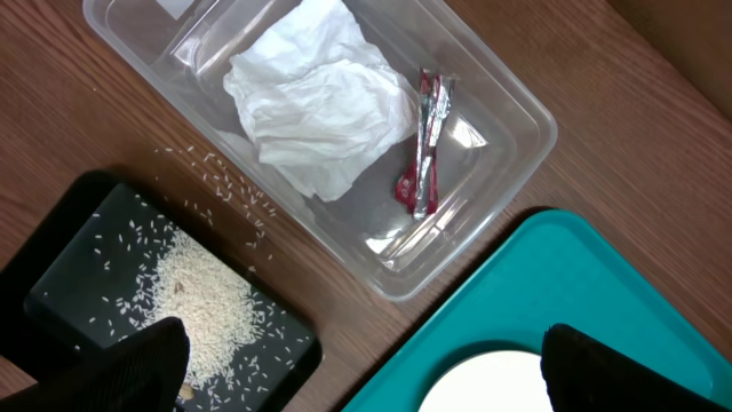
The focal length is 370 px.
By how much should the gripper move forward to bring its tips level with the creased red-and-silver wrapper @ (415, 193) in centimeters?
23.6 cm ahead.
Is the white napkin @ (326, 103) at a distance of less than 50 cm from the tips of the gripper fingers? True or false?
true
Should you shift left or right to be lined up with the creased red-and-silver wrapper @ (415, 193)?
Pretty sure it's right.
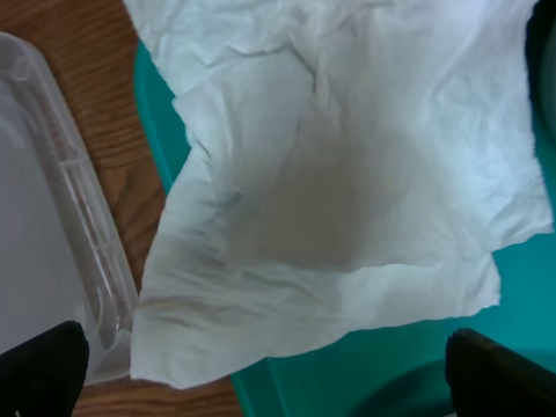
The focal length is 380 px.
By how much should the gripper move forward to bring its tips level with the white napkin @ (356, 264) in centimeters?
5.9 cm ahead.
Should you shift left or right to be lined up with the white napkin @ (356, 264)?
Pretty sure it's right.
